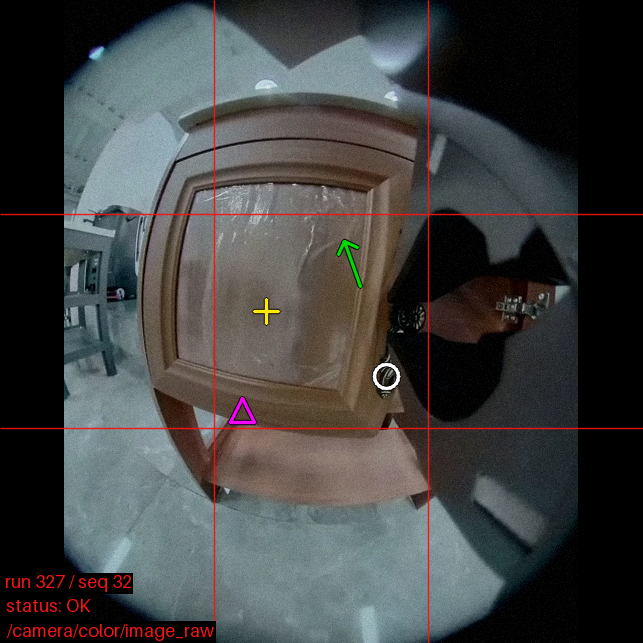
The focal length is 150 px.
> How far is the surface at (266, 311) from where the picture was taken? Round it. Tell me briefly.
Looks like 11 cm.
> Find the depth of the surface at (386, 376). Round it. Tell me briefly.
The surface at (386, 376) sits about 11 cm away.
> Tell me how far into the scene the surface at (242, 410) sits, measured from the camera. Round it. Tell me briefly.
Estimated at 12 cm.
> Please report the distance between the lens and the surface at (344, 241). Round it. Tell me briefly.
Estimated at 10 cm.
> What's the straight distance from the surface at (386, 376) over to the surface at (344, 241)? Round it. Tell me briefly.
Roughly 11 cm.
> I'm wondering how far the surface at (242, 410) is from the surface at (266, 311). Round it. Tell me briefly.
Just about 9 cm.
